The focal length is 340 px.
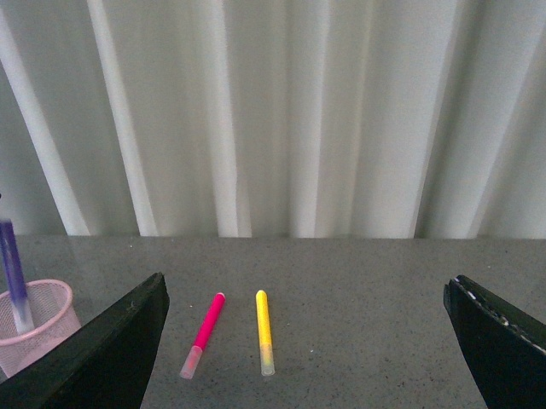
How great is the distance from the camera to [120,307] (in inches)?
3.23

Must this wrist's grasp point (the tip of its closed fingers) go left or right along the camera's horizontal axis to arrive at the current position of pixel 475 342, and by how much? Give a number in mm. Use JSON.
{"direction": "right", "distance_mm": 44}

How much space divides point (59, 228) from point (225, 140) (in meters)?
0.415

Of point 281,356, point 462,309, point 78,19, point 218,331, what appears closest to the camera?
point 462,309

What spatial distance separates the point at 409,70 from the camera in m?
0.503

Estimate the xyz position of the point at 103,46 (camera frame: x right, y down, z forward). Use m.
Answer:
(-0.241, -0.231, 0.478)

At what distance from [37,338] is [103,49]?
38.5cm

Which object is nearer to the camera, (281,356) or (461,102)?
(281,356)

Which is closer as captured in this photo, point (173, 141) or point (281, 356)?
point (281, 356)

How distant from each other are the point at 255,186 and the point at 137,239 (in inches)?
9.91

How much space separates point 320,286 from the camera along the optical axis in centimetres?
52.7

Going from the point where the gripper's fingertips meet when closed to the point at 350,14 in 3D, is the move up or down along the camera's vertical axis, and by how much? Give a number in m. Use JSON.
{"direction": "up", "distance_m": 0.298}

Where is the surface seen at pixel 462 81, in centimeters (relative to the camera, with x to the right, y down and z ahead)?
(29.9, -20.1, 53.1)

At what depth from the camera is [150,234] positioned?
2.164ft

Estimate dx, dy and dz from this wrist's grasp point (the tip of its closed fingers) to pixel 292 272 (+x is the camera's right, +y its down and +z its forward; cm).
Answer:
(2.3, 8.2, 46.1)

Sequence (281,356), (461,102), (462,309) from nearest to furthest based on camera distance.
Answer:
(462,309) < (281,356) < (461,102)

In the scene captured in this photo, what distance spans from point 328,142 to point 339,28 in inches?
6.70

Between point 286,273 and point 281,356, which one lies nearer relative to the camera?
point 281,356

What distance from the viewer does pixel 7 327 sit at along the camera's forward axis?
37.6 cm

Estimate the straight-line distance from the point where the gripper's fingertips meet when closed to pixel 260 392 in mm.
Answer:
327

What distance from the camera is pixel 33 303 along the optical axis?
39.9 cm

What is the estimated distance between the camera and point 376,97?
0.542 metres

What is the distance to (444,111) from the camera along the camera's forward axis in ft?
1.765

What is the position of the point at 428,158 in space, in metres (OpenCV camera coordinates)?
(0.258, -0.083, 0.561)

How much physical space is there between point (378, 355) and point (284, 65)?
43.7cm

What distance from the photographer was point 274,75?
1.767ft

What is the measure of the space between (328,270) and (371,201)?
0.547ft
